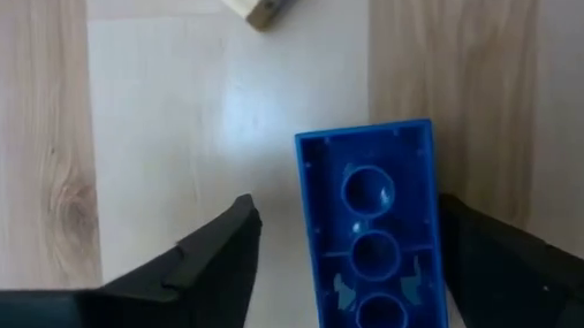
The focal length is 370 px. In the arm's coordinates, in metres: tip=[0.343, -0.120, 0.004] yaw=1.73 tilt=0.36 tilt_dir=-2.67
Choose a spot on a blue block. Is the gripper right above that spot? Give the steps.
Blue block: pixel (374, 243)
Spot straight below the gripper: (345, 216)
Offset right in the picture ≈ 0.007 m
Offset up in the picture ≈ -0.001 m
Picture right, in the arm's axes = (cos(yaw), sin(yaw)) = (cos(1.73), sin(1.73)) = (-0.159, 0.987)
Picture up, in the arm's axes = (-sin(yaw), cos(yaw)) = (-0.987, -0.159)
Move = offset right × picture right + offset up × picture up = 0.007 × (-0.159, 0.987) + (-0.001) × (-0.987, -0.159) = (0.000, 0.007) m
Target = tip + move = (0.343, -0.120) + (0.000, 0.007) = (0.343, -0.113) m
Length of the move = √(0.000² + 0.007²) = 0.007 m
Lined up (within 0.02 m)? 0.007 < 0.02, so yes
